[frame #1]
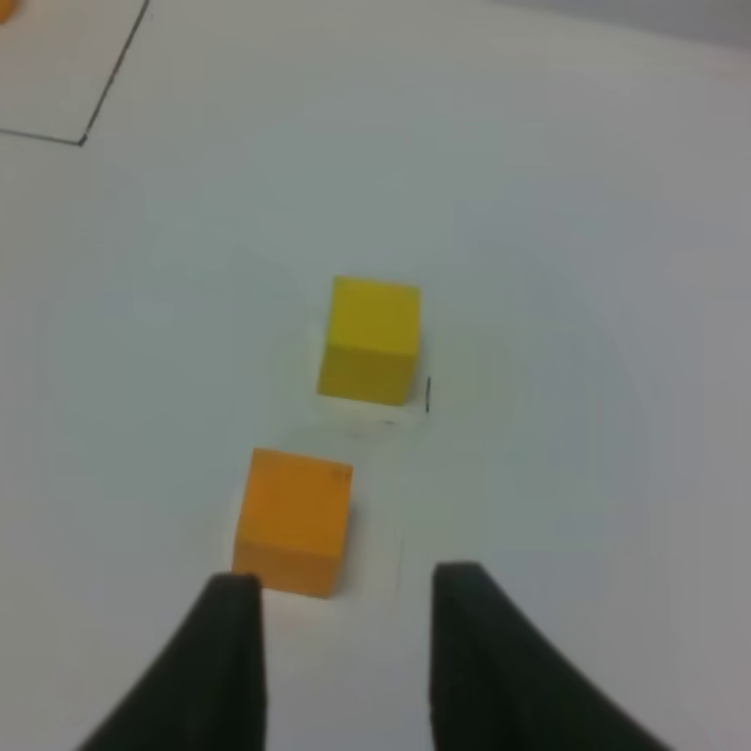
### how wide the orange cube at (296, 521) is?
about 0.040 m

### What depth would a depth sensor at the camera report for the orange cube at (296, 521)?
about 0.354 m

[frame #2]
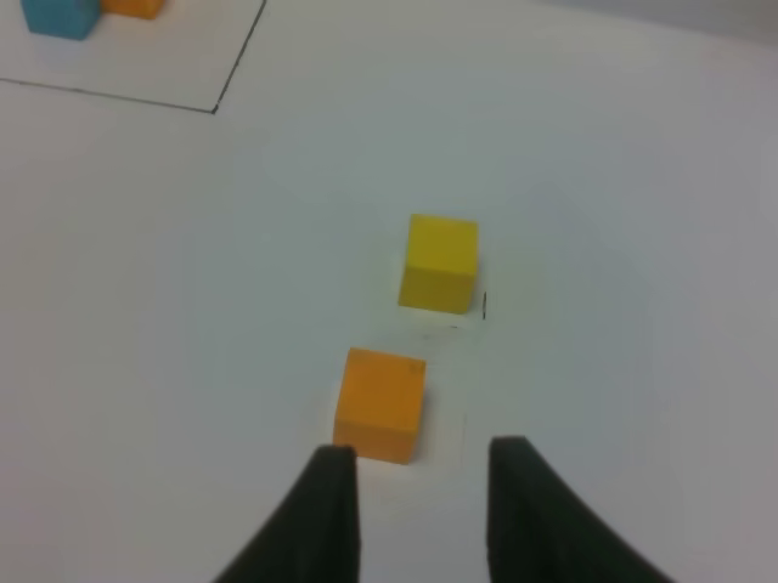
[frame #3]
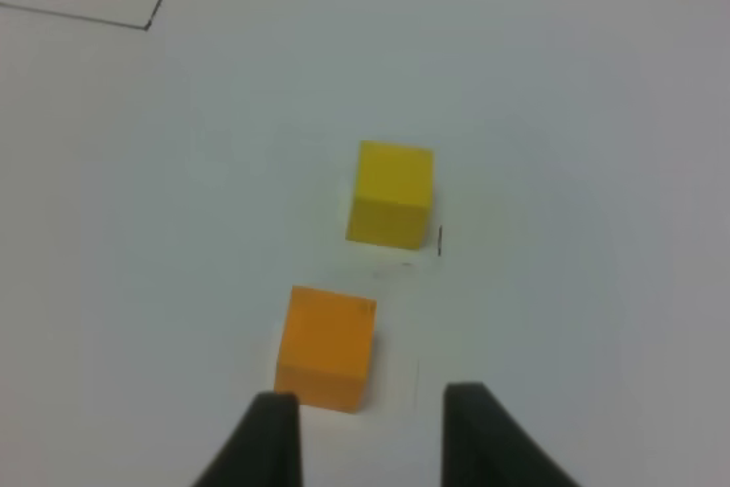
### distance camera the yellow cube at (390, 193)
about 0.410 m

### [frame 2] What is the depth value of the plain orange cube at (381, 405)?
about 0.354 m

